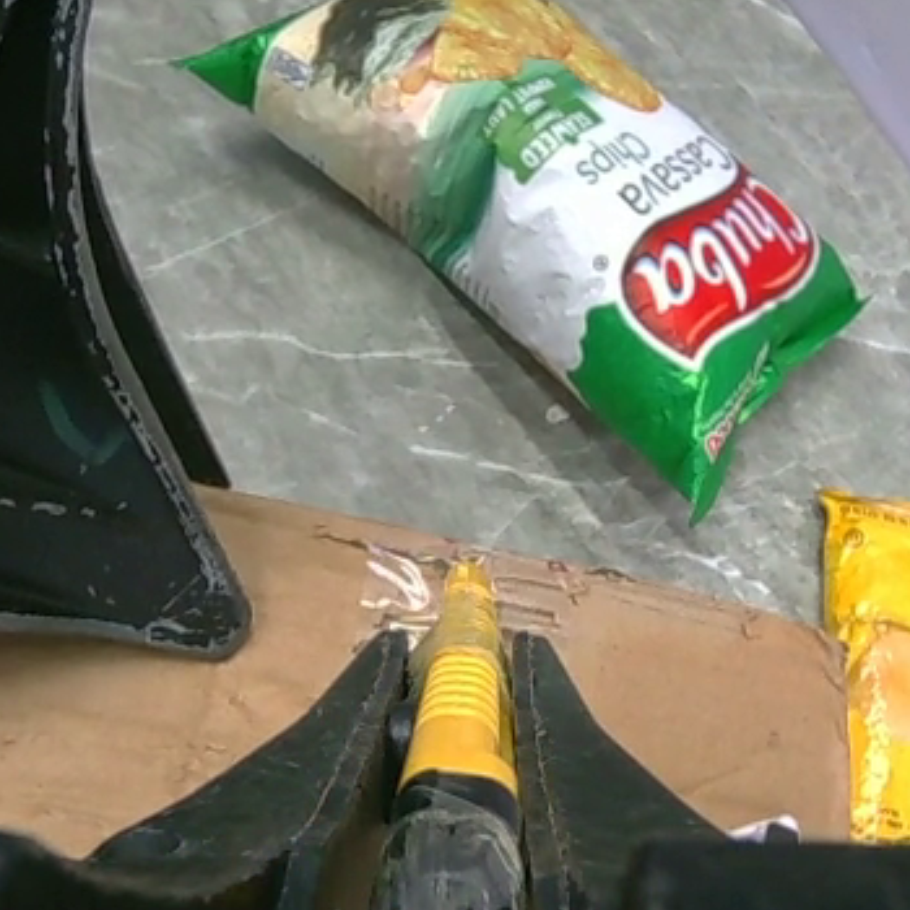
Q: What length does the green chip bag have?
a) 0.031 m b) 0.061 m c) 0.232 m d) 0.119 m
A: c
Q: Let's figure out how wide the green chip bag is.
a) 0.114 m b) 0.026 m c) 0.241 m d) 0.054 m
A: a
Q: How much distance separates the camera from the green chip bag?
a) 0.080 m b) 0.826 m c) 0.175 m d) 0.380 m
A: d
